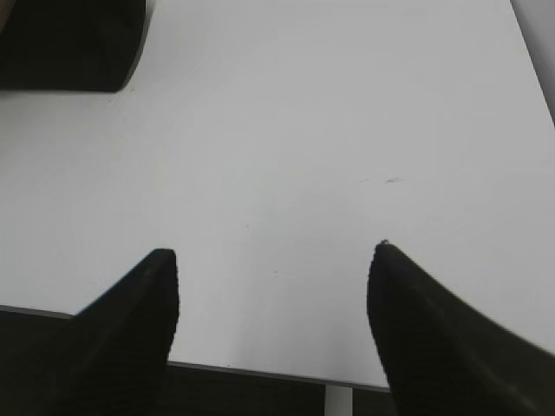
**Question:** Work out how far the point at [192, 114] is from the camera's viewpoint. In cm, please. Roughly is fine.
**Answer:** 35 centimetres

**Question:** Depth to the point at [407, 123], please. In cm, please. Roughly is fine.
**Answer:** 34 centimetres

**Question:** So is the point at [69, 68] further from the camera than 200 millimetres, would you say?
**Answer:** Yep

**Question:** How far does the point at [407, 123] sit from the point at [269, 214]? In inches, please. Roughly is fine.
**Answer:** 5 inches

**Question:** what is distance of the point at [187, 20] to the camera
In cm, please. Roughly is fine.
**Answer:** 42 centimetres

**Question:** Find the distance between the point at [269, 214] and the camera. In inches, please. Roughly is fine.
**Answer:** 12 inches

